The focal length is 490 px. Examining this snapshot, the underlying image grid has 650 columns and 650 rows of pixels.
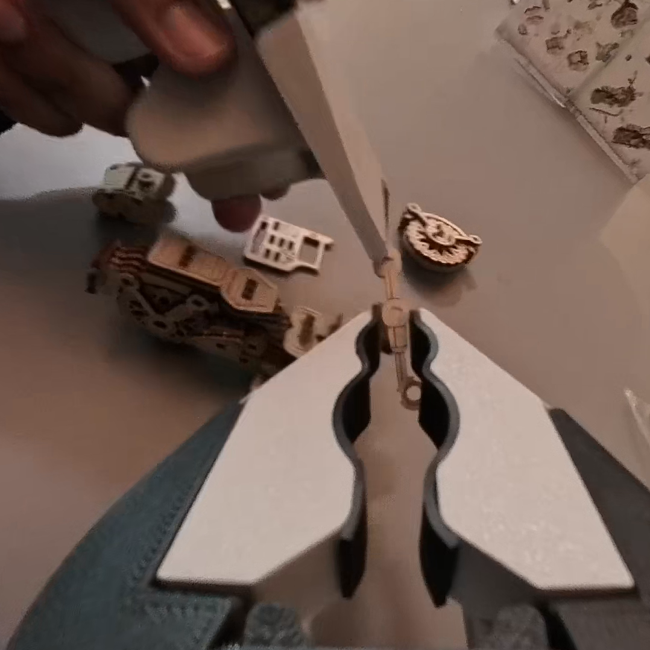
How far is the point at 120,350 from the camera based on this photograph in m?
0.199

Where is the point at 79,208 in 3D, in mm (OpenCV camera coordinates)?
(-100, -48, 228)

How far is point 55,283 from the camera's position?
207mm

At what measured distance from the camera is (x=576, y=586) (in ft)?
0.187

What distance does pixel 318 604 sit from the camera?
0.070m

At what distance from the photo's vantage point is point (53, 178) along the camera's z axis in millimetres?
232

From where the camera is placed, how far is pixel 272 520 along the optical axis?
0.237 ft

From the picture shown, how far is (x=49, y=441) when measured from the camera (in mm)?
177

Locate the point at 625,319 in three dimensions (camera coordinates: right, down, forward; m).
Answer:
(0.191, -0.003, 0.281)

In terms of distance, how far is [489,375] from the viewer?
98 mm

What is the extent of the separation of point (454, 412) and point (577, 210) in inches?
11.75

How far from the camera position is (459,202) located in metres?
0.295

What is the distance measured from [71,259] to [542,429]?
19.5 centimetres

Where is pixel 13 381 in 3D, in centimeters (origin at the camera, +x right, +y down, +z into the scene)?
(-10.4, 2.1, 18.5)
